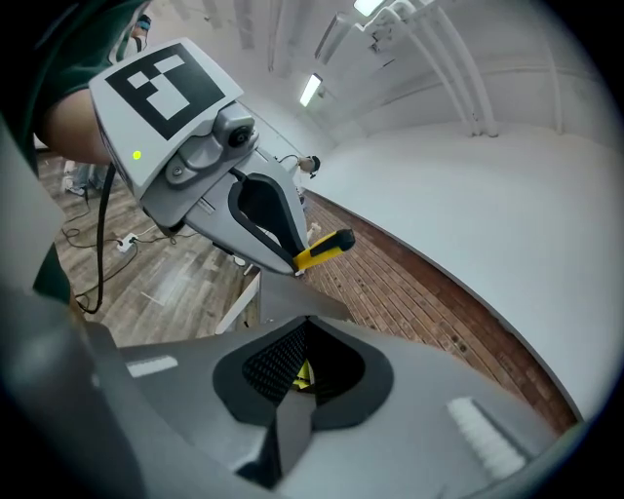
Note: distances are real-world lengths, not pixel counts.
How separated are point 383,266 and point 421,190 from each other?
2.428 ft

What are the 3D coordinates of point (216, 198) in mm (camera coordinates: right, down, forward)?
(-67, -33, 90)

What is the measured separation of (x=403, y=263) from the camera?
1.04m

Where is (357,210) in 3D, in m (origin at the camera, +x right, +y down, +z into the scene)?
(0.506, -0.397, 1.611)

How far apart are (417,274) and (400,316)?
31.9 centimetres

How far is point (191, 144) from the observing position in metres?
0.07

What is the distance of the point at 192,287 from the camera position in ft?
3.47

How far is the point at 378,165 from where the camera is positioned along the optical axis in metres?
1.76

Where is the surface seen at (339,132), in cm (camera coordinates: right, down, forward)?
(69.3, -289.0, 320.7)

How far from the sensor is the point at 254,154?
0.11m

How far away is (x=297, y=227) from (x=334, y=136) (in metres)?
4.61

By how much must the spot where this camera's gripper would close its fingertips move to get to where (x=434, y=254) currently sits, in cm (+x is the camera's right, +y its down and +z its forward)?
(76.3, 0.9, 65.9)

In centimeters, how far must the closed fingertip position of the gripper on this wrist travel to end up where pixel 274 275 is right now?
72.7

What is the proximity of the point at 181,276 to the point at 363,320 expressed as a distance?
1567mm

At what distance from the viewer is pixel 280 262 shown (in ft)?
0.40

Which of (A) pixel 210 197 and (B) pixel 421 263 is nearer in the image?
(A) pixel 210 197

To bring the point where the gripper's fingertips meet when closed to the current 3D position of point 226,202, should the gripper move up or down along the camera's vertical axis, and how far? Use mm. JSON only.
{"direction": "up", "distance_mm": 84}

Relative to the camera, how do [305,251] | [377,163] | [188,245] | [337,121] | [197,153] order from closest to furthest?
[197,153], [305,251], [188,245], [377,163], [337,121]

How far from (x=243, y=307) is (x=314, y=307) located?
45.5 centimetres

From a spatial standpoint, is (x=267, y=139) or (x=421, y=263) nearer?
(x=421, y=263)

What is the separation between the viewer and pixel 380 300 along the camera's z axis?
101.4 centimetres

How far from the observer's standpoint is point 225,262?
1630 millimetres

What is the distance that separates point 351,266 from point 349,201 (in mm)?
884

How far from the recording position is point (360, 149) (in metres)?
2.48

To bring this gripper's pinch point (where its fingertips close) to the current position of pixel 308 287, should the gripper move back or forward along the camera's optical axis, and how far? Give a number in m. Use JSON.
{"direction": "forward", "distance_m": 0.876}

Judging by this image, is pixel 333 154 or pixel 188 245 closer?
pixel 188 245

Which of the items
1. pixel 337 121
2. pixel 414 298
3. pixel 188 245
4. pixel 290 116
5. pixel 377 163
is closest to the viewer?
pixel 414 298
